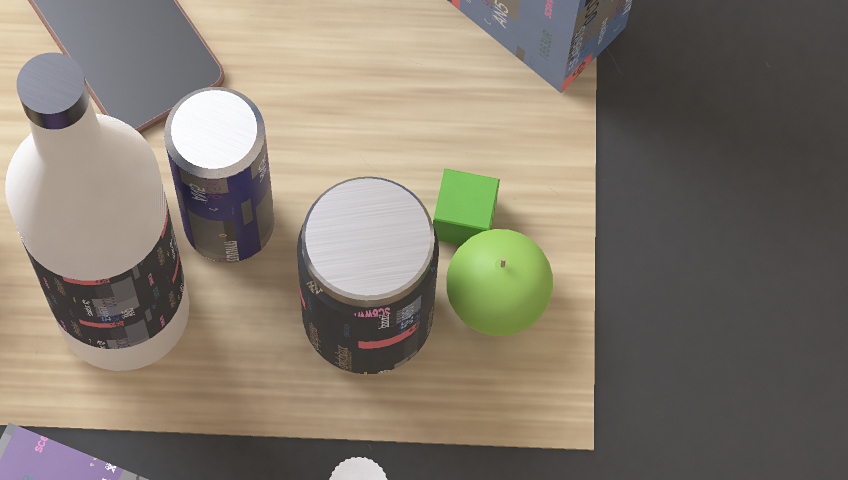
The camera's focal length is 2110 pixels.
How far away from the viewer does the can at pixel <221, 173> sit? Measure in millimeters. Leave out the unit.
1104
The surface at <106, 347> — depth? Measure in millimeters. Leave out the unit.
1161
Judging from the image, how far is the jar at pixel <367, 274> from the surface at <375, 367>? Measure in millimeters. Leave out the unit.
109
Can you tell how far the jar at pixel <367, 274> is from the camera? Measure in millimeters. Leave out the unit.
1092
